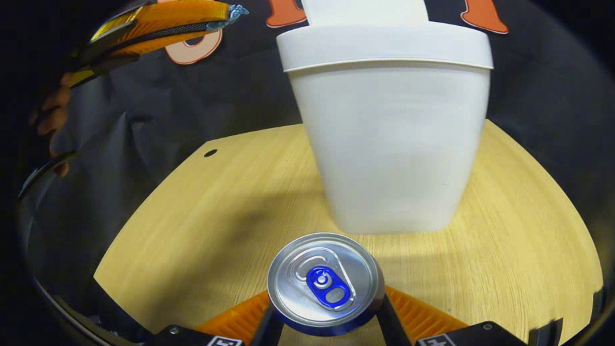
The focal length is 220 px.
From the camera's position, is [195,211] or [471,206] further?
[195,211]

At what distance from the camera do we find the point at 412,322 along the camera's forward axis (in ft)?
0.24

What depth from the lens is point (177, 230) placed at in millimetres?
359

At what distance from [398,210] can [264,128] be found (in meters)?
0.59

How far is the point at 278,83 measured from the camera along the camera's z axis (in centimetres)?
59.8

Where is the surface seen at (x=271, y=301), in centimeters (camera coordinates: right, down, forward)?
(-2.2, 8.1, 9.8)

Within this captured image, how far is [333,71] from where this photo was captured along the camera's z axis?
0.16 metres

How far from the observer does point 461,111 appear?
0.472 feet

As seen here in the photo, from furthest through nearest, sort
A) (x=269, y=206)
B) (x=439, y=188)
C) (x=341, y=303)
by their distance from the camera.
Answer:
(x=269, y=206), (x=439, y=188), (x=341, y=303)

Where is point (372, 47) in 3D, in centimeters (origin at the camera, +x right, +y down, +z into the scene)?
(4.7, -11.5, 13.4)

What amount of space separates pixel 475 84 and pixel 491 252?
22.3 centimetres

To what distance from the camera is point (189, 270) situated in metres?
0.26

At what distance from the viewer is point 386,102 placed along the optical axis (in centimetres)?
16.1

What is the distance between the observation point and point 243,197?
0.39 meters

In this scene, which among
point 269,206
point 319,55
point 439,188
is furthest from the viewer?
point 269,206

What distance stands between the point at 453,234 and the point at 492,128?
18.36 inches

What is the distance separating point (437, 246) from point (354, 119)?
0.648 ft

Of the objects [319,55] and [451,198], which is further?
[451,198]

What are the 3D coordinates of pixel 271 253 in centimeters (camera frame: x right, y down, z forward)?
(-5.1, 12.1, 26.4)

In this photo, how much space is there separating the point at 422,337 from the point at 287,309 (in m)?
0.07

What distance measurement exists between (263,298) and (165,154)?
76.1 cm

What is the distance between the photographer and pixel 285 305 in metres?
0.10

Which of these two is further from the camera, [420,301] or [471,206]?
[471,206]
